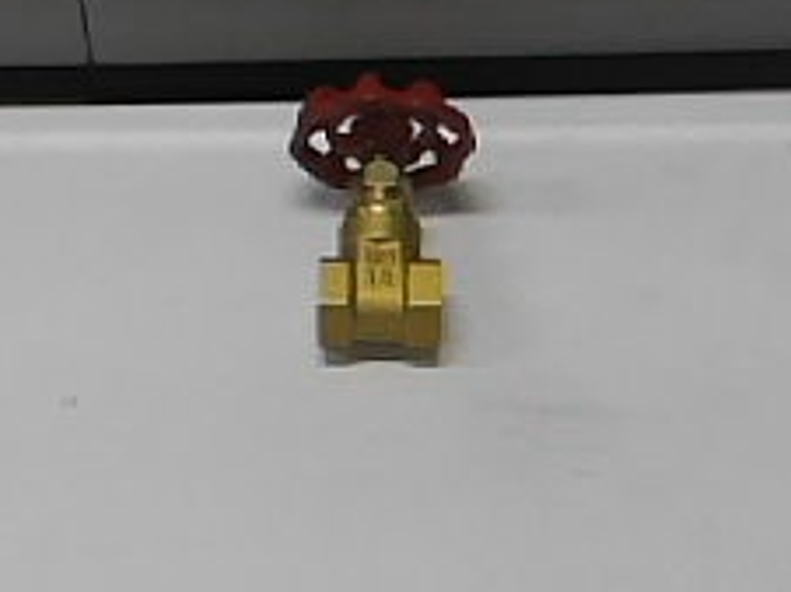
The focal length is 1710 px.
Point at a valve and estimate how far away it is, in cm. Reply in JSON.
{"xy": [372, 138], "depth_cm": 47.6}
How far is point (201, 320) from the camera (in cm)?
47.1
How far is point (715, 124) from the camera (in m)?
0.53
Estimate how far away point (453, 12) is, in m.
0.50
